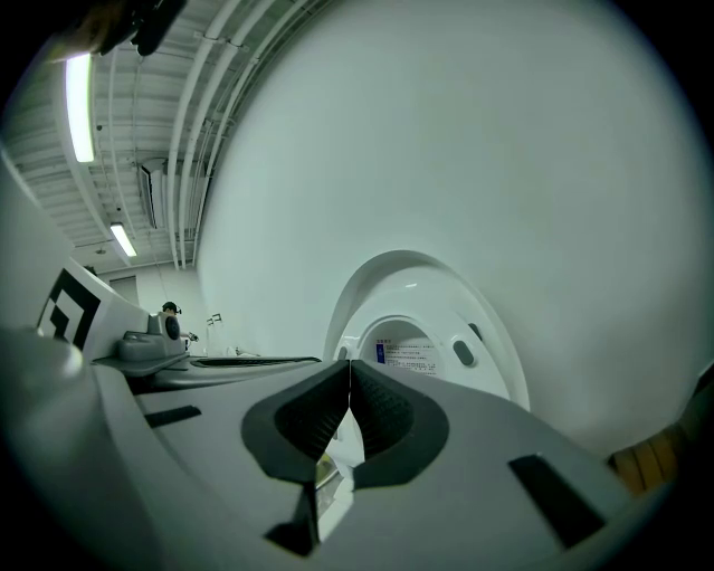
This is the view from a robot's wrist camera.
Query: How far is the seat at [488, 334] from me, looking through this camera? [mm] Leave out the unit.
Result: 242
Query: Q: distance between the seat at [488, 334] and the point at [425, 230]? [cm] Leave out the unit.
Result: 22.7
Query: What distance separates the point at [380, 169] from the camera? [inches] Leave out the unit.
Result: 13.7
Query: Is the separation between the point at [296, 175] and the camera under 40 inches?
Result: Yep
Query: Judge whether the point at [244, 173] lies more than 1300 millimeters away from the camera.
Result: Nope
